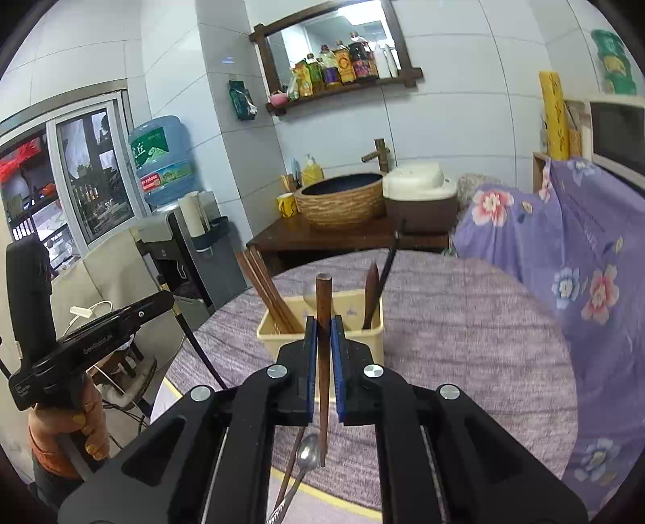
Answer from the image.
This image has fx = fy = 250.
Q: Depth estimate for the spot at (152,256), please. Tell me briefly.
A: Maybe 1007 millimetres.
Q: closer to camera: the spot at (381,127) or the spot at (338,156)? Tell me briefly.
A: Should be the spot at (381,127).
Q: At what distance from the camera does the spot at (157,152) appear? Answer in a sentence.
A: I'd say 777 millimetres.
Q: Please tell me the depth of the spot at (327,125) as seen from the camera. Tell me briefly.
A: Close to 1085 millimetres.
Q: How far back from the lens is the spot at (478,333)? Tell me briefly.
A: Approximately 352 millimetres.
